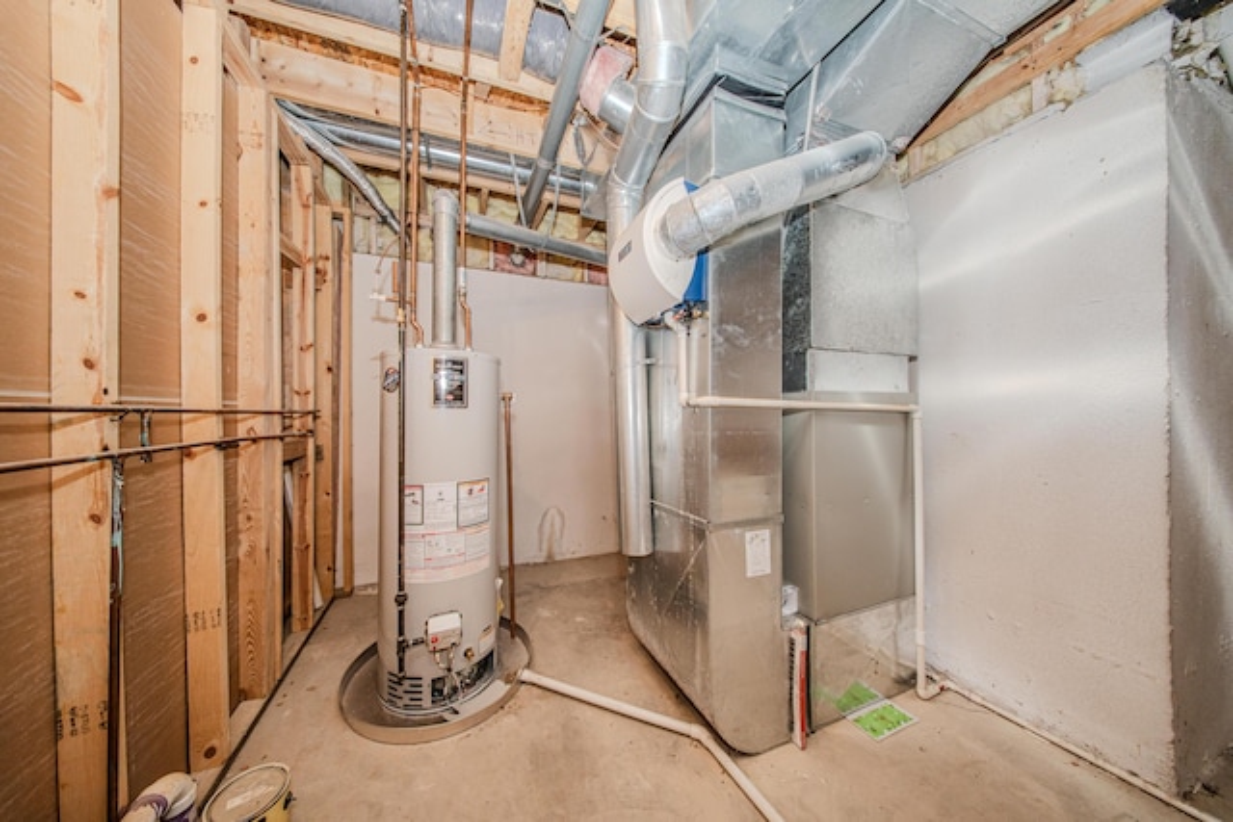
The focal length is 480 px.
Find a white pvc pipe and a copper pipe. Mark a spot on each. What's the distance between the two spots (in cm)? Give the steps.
White pvc pipe: at (919, 547), depth ≈ 187.5 cm
Copper pipe: at (509, 509), depth ≈ 213.2 cm
Gap in the image plane ≈ 167.2 cm
Depth gap = 213.2 - 187.5 = 25.7 cm
Distance = √(gap in the image plane² + depth gap²) = √(167.2² + 25.7²) = 169.2 cm
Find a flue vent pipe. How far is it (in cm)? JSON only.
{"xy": [769, 191], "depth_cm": 138.8}
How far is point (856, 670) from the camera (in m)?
1.759
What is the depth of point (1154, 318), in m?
1.435
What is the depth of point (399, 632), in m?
1.679
